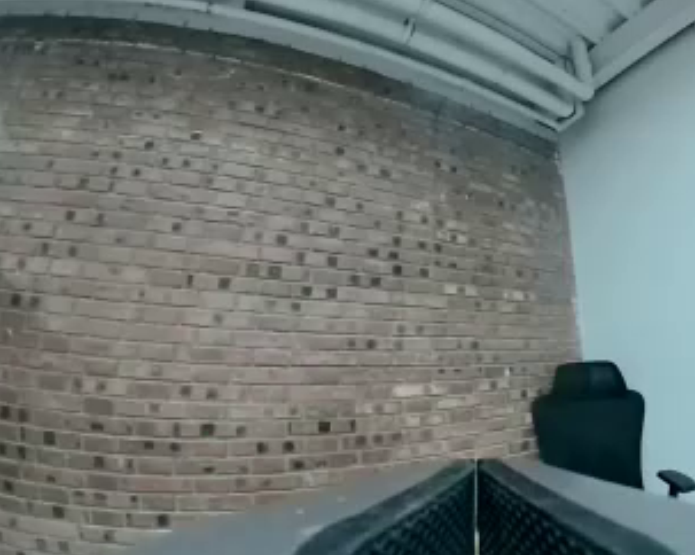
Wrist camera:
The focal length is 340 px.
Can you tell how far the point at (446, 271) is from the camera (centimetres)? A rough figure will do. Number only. 143
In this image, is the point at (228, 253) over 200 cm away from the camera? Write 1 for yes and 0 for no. 0
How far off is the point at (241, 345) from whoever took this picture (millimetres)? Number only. 1196
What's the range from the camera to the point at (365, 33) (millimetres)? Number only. 1425
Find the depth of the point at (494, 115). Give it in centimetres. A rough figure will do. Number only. 175
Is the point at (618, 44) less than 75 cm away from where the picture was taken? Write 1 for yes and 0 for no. 0
